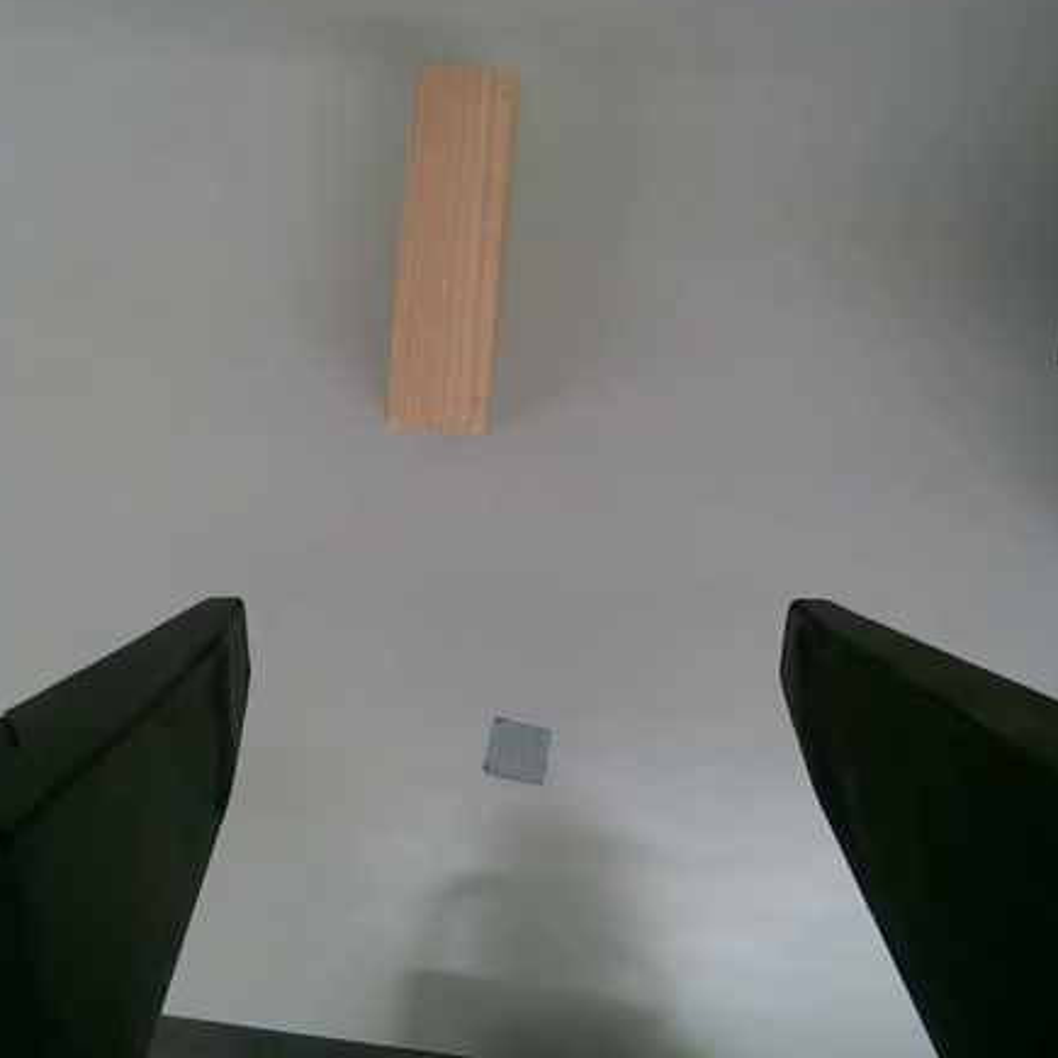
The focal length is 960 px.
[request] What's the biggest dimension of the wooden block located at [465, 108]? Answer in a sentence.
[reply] It measures roughly 0.122 m.
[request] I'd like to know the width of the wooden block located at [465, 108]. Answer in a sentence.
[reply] I'd say 0.035 m.
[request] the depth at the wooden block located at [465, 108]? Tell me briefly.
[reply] Maybe 0.319 m.
